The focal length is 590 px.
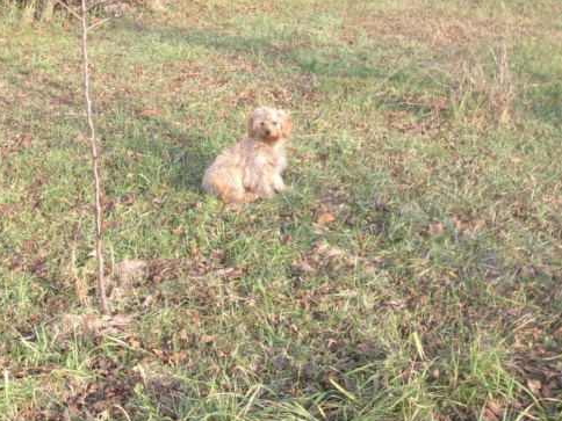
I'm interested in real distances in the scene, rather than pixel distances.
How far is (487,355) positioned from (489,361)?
64 mm

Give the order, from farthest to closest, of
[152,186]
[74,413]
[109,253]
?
[152,186]
[109,253]
[74,413]

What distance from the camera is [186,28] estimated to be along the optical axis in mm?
10489

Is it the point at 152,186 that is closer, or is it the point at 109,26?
the point at 152,186

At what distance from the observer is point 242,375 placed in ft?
11.1

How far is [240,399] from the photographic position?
10.5 feet

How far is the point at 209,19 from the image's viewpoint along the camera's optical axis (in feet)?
36.7

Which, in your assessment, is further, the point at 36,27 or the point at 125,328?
the point at 36,27

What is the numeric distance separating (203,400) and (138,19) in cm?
920

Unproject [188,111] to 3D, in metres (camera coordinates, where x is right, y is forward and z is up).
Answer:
(-1.10, 7.04, 1.17)

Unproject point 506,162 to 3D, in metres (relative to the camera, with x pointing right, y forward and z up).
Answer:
(2.40, 6.19, 0.51)

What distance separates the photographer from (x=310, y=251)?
15.1ft

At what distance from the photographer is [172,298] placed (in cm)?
404

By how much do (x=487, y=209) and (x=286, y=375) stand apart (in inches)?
110

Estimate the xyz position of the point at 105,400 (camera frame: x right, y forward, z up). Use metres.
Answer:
(-0.95, 3.22, -1.03)

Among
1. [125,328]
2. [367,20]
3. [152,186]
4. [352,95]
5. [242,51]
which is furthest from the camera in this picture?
[367,20]

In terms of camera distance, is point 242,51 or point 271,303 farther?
point 242,51

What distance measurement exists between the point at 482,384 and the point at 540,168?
3589 millimetres

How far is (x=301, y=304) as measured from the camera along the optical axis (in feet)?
13.2

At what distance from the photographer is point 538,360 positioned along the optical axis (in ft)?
11.8

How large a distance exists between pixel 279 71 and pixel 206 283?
513cm

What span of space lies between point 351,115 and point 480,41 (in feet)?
14.6

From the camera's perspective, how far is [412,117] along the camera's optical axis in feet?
23.7
